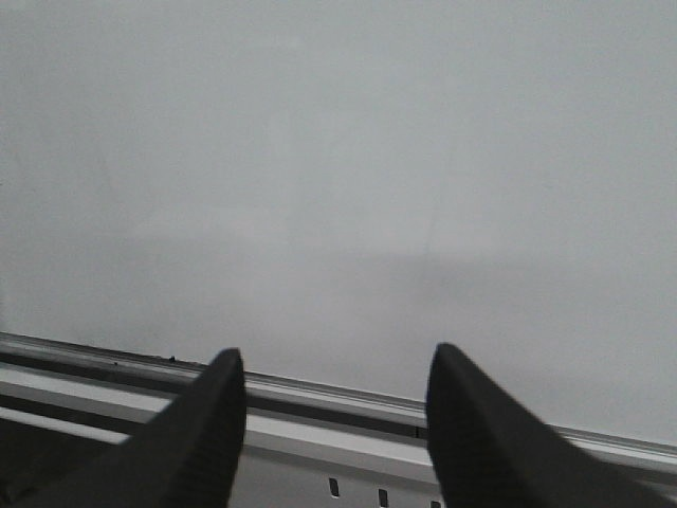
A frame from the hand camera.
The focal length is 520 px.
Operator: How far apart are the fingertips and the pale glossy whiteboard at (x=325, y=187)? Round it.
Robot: 16 cm in a straight line.
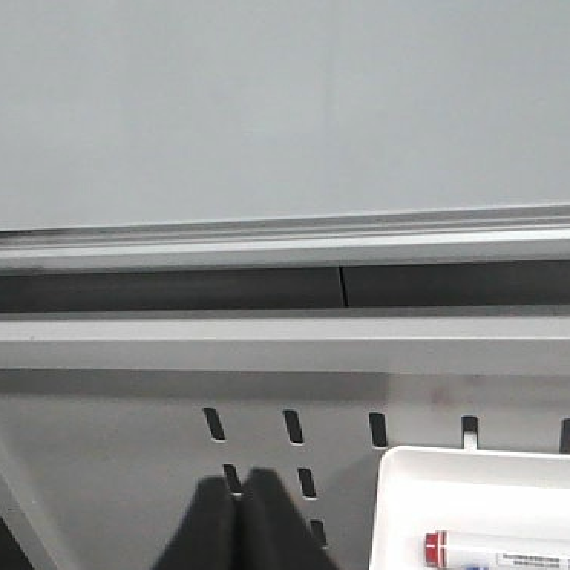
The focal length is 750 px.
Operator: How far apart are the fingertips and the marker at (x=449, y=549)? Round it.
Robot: 23 cm in a straight line.
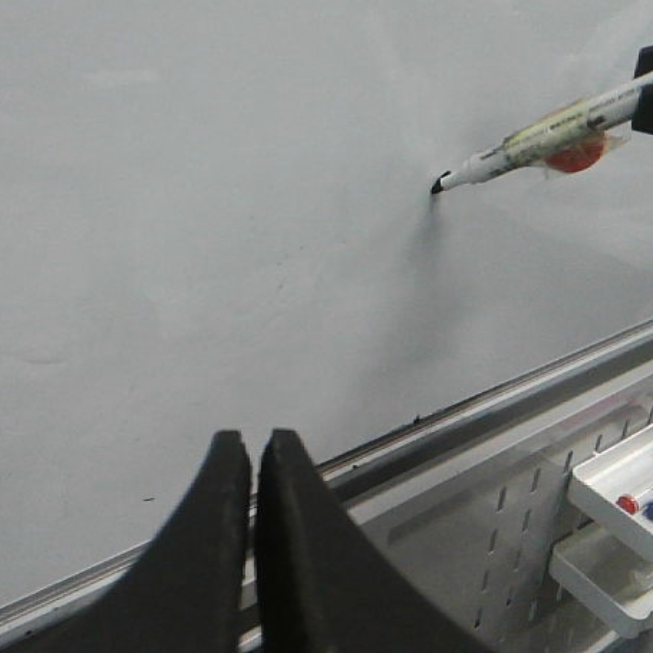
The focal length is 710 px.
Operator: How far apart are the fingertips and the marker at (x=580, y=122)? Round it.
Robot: 25 cm in a straight line.
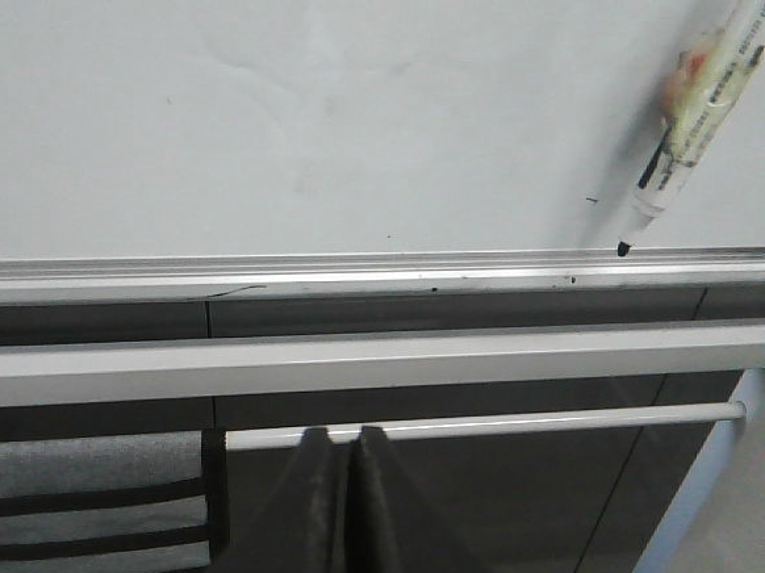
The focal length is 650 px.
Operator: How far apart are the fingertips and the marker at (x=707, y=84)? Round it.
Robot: 20 cm in a straight line.
